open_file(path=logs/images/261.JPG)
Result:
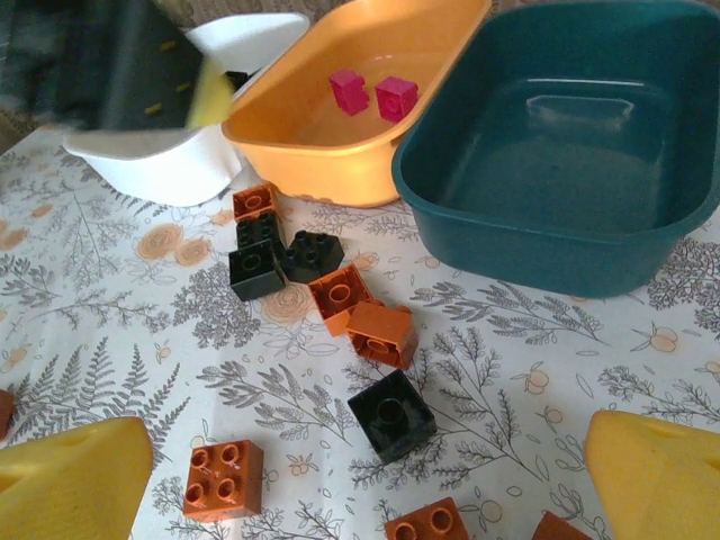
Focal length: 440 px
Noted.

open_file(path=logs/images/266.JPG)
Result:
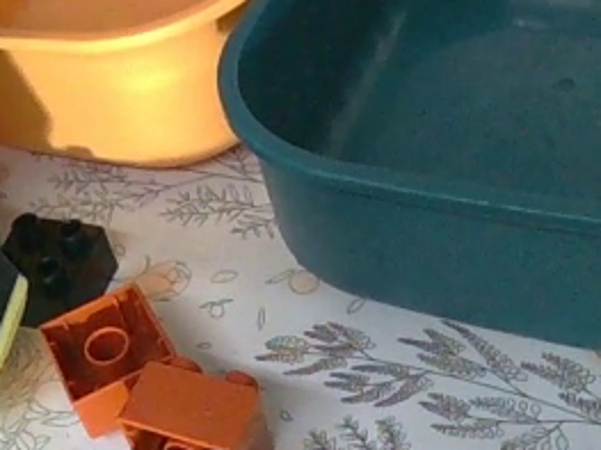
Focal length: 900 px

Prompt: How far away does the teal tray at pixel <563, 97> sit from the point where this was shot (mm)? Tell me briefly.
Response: 324 mm or so.

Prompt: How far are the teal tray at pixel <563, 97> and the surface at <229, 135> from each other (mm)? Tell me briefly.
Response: About 113 mm apart.

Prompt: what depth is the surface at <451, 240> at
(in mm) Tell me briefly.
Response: 226 mm.

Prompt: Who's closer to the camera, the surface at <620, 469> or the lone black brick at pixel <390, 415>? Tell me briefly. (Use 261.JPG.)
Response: The surface at <620, 469> is closer.

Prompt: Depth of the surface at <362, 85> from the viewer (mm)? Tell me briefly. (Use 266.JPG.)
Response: The depth is 336 mm.

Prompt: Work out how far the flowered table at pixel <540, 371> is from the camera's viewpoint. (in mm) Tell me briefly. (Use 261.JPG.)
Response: Around 230 mm.

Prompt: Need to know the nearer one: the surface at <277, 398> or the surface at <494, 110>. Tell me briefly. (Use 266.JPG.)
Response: The surface at <277, 398>, by the look of it.

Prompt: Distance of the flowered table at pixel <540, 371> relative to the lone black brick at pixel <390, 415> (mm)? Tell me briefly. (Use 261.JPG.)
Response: It comes to 83 mm.

